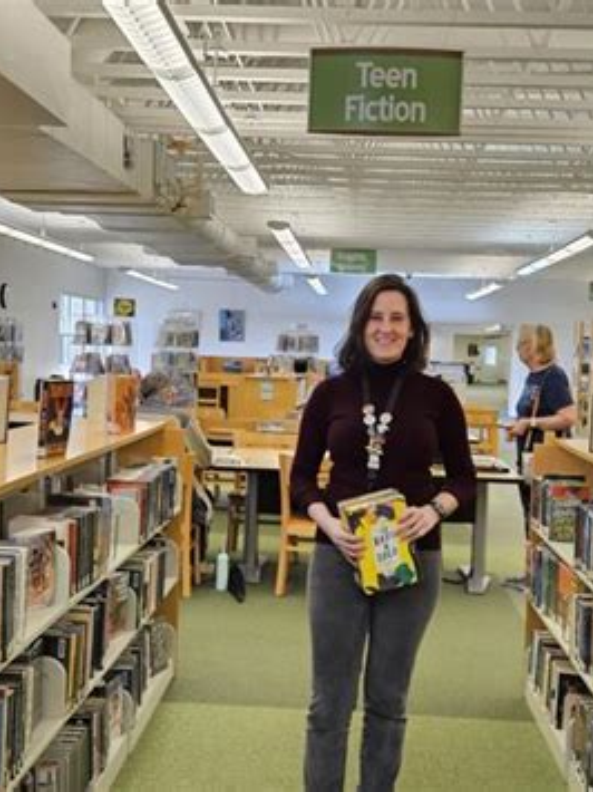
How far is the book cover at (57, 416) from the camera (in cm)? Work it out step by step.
Edges: (54, 376), (54, 456)
Physical size ≈ 26.4 cm
Size in pixels = 456 − 376 = 80 px
Focal length ≈ 1060 px
Depth = focal length × physical size ÷ size in pixels = 1060 × 26.4 ÷ 80 = 349.8 cm
